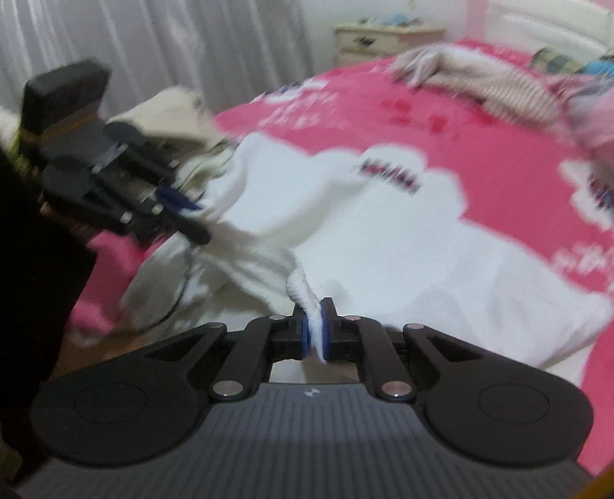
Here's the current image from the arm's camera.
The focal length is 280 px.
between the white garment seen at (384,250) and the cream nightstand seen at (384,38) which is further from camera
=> cream nightstand
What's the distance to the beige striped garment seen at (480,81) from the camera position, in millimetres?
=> 490
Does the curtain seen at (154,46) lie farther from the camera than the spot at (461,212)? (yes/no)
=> Yes.
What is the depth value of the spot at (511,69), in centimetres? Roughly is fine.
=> 44
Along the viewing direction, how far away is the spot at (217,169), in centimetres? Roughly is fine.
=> 41
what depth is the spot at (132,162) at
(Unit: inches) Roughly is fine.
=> 9
